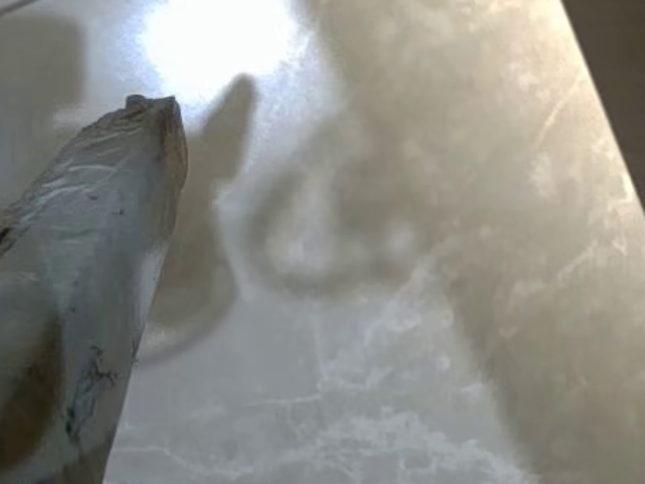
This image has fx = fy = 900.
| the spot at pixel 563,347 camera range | 61 cm |
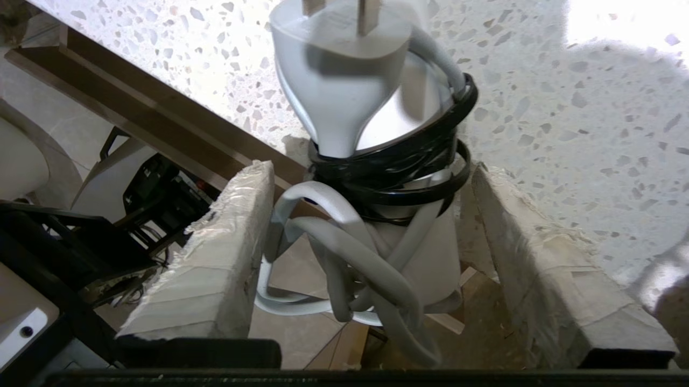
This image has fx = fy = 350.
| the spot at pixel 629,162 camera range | 12 cm |
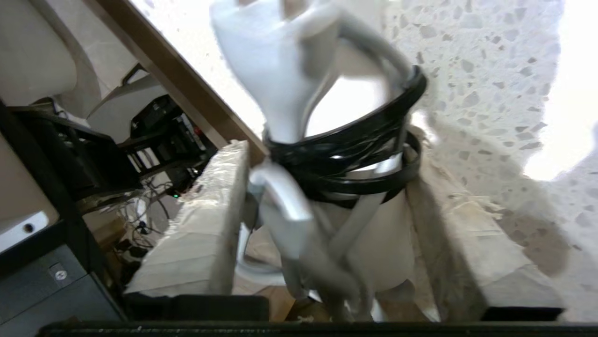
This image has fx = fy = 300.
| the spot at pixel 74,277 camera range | 40 cm |
